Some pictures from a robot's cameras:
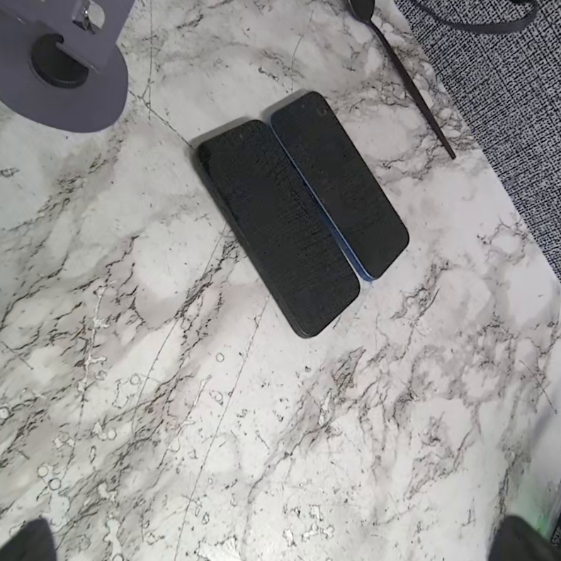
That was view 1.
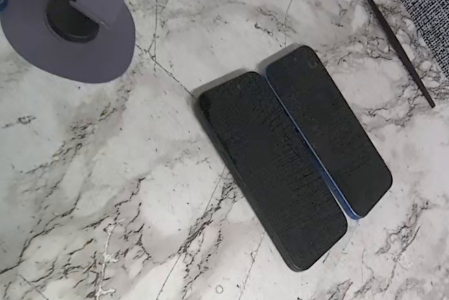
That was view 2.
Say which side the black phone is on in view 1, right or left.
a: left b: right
b: right
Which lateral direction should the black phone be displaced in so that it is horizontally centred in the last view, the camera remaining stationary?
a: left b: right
a: left
